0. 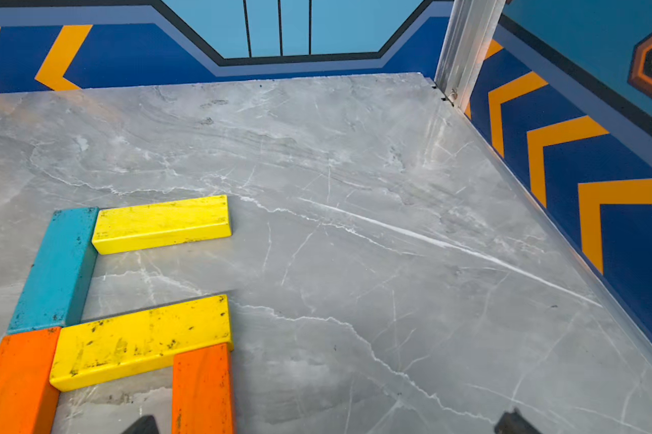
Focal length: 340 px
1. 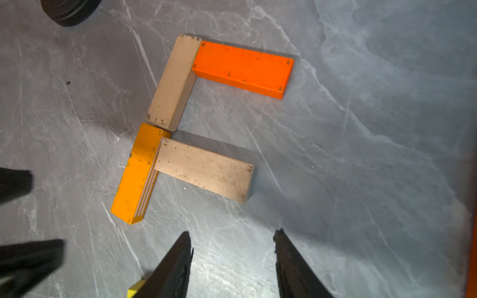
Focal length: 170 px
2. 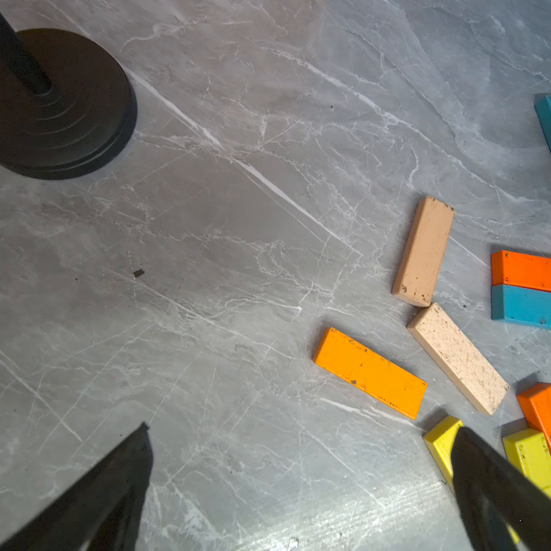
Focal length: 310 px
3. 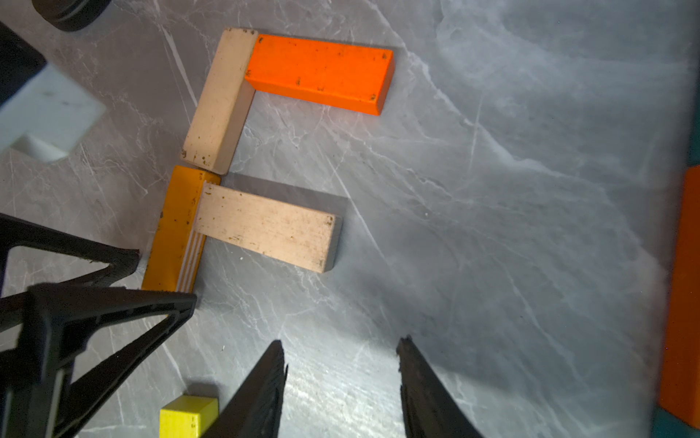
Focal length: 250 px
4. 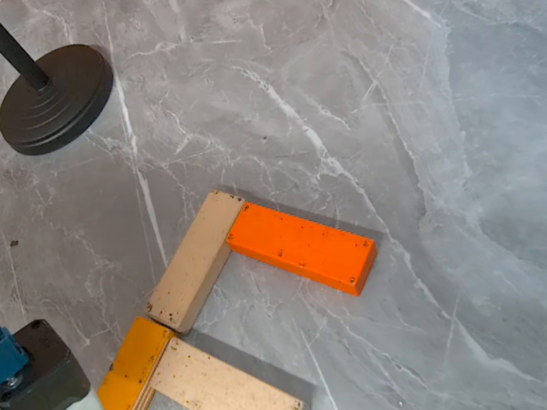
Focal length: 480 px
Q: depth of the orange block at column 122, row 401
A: 10.9 in
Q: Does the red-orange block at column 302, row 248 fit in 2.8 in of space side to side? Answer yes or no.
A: yes
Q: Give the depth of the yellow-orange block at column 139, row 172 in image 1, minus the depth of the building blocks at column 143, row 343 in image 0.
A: -1.1 in
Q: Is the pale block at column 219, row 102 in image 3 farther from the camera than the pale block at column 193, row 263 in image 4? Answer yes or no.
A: no
